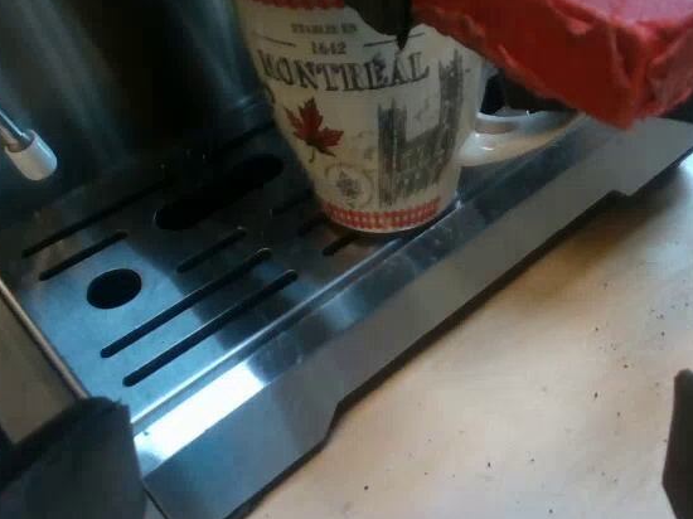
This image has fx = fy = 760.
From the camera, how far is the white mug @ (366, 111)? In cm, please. Around 21.9 cm
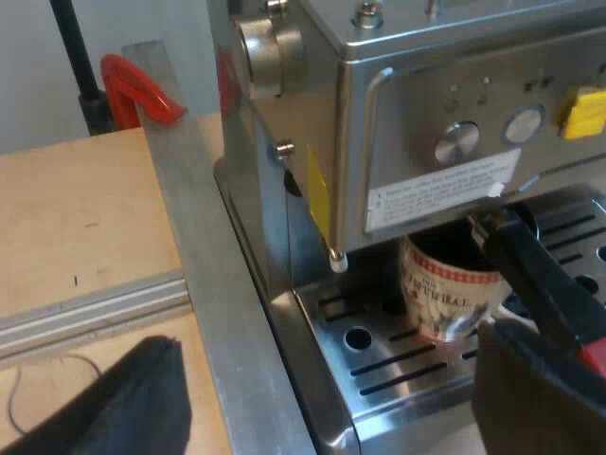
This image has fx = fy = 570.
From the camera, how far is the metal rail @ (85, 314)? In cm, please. Around 46.5 cm
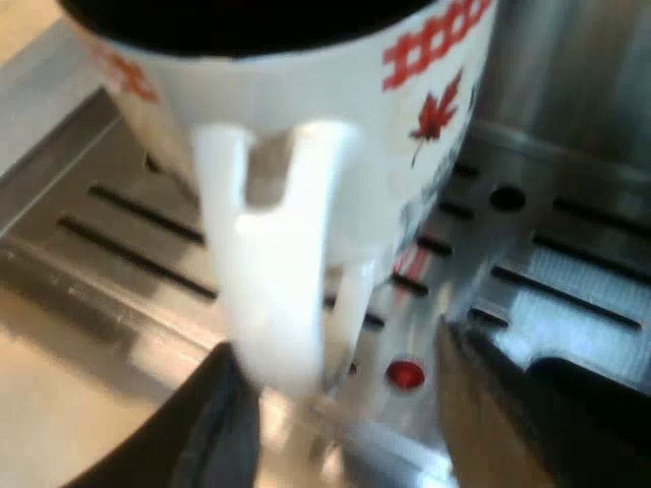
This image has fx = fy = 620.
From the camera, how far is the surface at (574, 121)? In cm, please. Around 19.6 cm
